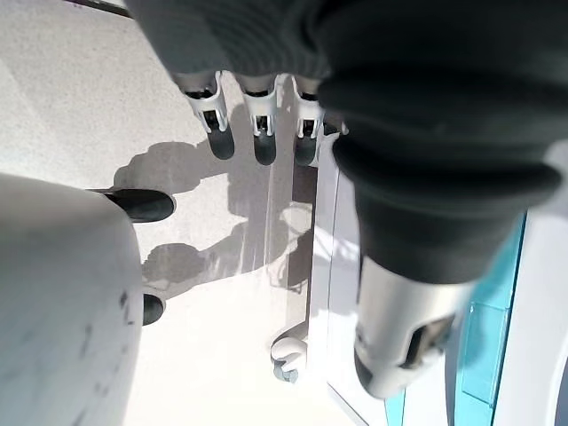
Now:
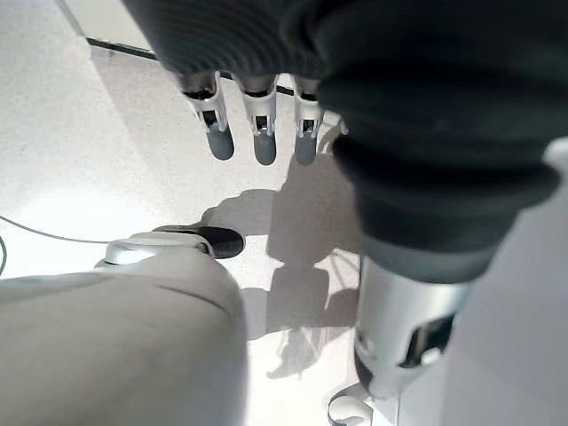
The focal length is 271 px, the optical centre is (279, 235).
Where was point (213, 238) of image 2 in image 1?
[136, 200]
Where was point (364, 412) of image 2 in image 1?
[301, 348]
